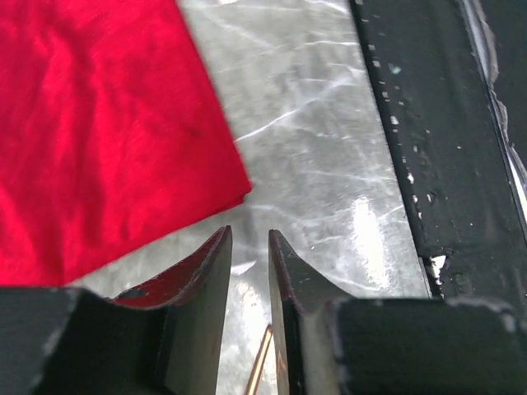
Tell me the sideways offset of the cloth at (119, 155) relative to the end effector. Use mm. Use signs: + is right.
-90
Need depth of the cloth from the camera. Use mm.
214
